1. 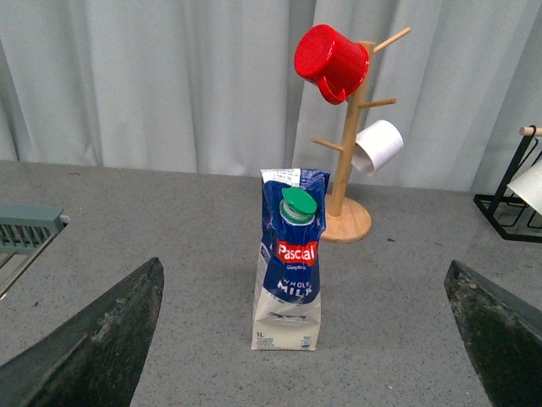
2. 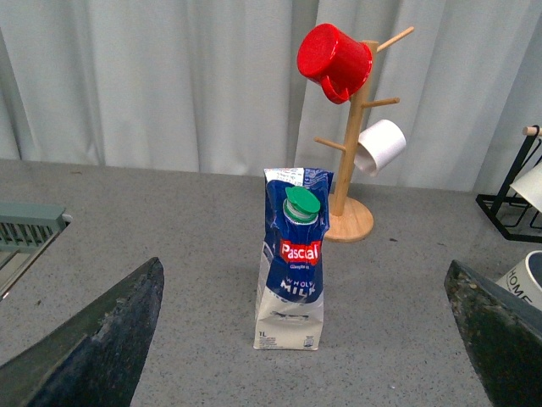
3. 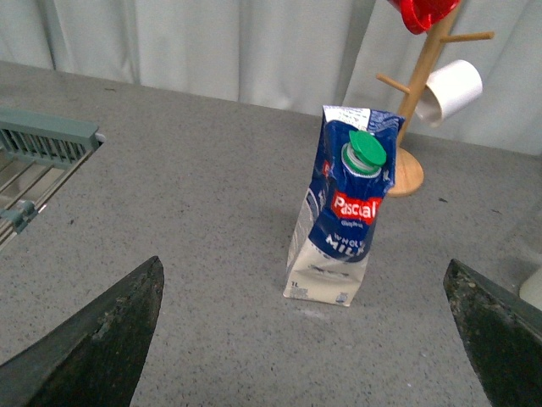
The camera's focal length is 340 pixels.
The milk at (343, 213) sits 25.0 centimeters from the camera.
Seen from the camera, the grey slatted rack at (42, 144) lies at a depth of 57.0 centimeters.
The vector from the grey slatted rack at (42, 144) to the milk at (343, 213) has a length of 55.6 centimeters.
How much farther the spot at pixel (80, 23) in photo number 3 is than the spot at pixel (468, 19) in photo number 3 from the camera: 11.9 centimeters.
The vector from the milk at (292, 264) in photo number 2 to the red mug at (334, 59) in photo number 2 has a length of 24.9 centimeters.
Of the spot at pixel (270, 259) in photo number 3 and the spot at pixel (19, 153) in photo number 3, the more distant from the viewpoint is the spot at pixel (19, 153) in photo number 3.
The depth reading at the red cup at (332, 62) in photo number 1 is 39.2 centimeters.
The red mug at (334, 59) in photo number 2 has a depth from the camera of 39.1 centimeters.
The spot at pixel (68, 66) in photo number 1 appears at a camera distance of 62.4 centimeters.
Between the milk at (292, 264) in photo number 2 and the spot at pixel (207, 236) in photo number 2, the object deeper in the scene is the spot at pixel (207, 236) in photo number 2.
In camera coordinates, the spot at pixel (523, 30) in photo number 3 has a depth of 50.9 centimeters.
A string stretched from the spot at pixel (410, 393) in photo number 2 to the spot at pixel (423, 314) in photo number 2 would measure 11.7 centimeters.
